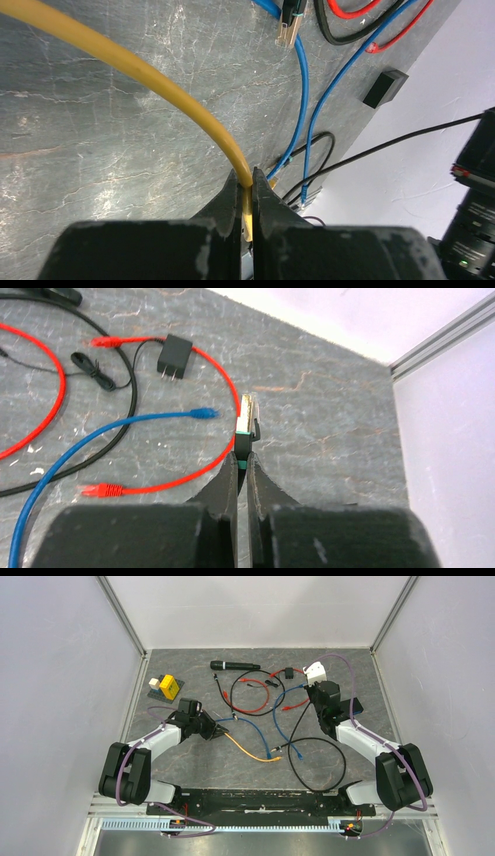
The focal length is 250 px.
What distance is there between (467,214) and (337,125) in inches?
9.06

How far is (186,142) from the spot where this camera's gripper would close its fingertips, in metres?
0.059

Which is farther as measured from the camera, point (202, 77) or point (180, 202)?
point (180, 202)

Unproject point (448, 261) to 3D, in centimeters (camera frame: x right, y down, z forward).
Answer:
(27.1, 16.7, 34.6)

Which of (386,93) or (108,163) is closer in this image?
(108,163)

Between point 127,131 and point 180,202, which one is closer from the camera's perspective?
point 127,131

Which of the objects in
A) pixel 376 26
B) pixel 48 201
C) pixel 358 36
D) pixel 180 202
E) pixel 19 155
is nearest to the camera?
pixel 19 155

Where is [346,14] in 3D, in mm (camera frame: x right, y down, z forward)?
(84, -113, 222)

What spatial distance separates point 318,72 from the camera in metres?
0.274

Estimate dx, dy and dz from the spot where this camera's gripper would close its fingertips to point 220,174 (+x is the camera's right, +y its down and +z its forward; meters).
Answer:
(-0.030, 0.015, 0.104)

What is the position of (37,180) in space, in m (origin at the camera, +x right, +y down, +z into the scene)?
(-0.102, 0.019, 0.120)

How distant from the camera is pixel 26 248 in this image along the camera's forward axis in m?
0.139

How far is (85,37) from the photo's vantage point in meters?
0.071

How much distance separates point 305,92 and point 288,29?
95 mm

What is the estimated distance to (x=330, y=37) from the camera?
0.766 ft

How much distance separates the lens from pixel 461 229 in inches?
13.23

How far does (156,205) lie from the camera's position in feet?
0.671

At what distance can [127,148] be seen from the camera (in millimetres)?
148

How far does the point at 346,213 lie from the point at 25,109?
855mm

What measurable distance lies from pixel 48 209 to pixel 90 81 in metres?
0.077

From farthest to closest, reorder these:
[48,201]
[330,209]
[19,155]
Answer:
[330,209], [48,201], [19,155]

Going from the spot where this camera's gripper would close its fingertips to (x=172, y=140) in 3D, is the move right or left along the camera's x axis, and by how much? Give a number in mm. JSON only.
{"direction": "left", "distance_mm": 51}

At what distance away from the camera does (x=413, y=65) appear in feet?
2.288

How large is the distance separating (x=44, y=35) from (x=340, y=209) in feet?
2.828

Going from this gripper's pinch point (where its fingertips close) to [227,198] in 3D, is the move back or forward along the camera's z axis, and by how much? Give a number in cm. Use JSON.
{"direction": "back", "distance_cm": 5.3}

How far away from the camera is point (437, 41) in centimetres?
66.9

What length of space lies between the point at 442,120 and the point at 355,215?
36.5cm
